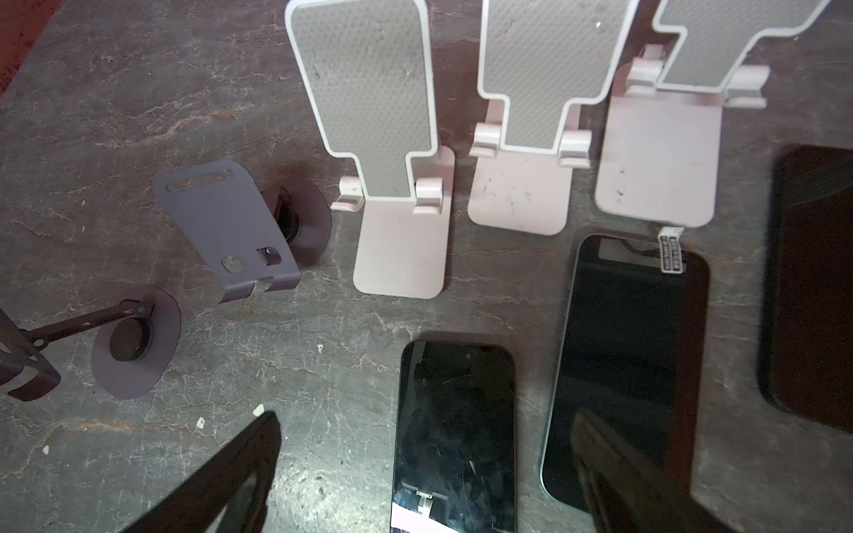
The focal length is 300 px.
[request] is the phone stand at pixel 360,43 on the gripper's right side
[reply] no
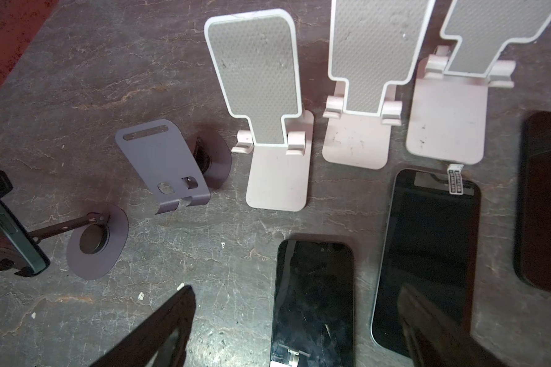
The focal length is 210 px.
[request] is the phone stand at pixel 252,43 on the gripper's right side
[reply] no
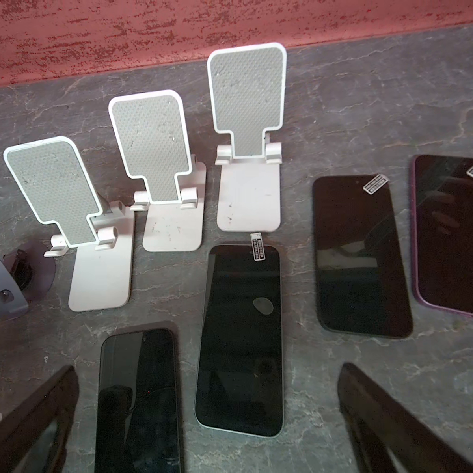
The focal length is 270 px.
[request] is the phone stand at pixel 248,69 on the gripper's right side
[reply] yes
